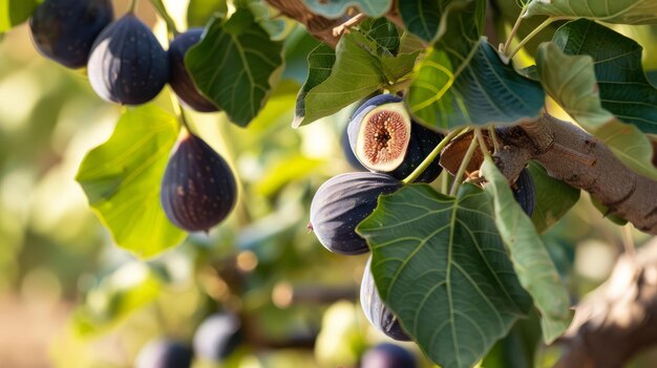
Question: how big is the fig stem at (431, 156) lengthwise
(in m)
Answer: 0.051 m

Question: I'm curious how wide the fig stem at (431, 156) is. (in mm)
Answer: 5 mm

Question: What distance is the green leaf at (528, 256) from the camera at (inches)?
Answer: 30.9 in

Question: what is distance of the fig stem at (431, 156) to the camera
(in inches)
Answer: 35.2 in

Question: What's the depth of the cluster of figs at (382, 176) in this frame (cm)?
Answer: 91.4 cm

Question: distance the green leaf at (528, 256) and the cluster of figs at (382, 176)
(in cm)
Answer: 15.6 cm

